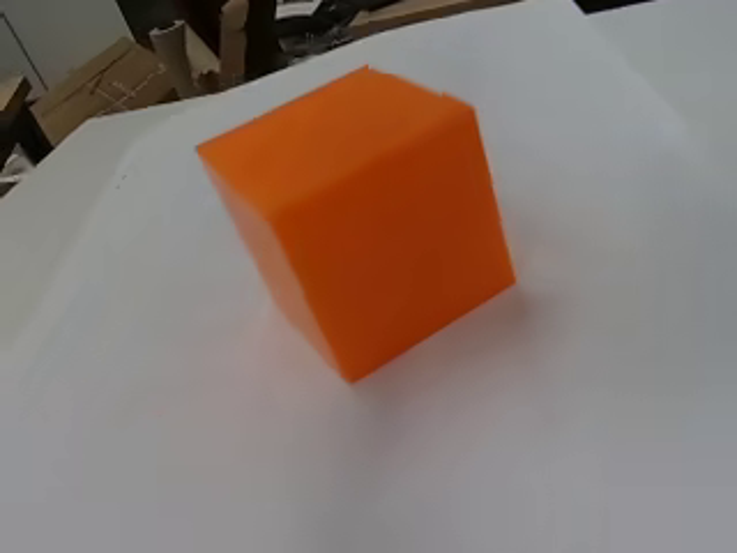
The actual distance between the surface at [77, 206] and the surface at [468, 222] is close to 0.486m.
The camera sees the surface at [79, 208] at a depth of 0.559m.
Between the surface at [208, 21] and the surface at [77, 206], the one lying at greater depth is the surface at [208, 21].
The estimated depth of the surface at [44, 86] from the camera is 3.919m.
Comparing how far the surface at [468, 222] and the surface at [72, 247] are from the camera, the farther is the surface at [72, 247].
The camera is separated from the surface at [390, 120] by 0.147m.
